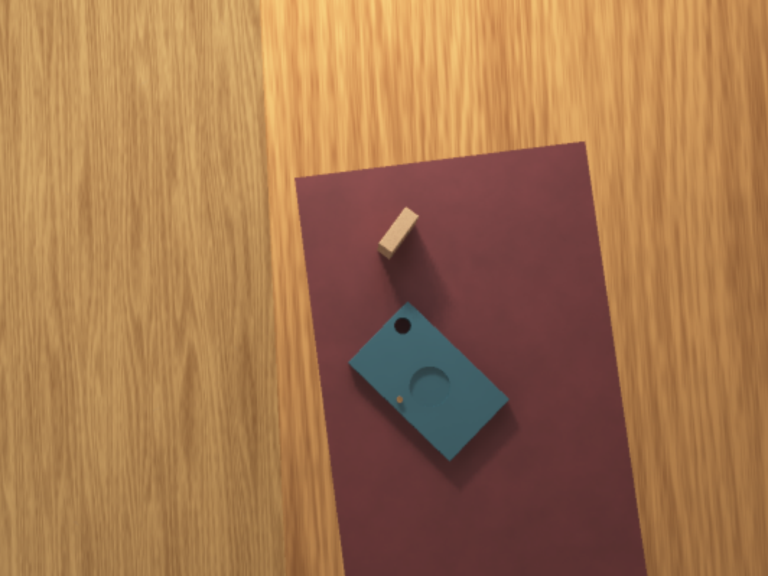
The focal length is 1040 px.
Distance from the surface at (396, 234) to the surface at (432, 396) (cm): 17.1
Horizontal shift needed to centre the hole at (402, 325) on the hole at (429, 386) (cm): 6.8
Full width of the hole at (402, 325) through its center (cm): 1.7
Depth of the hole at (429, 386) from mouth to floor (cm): 0.5
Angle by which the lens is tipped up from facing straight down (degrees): 5
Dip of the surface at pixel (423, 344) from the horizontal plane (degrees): 0
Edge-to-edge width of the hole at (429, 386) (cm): 4.2
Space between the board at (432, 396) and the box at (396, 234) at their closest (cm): 4.8
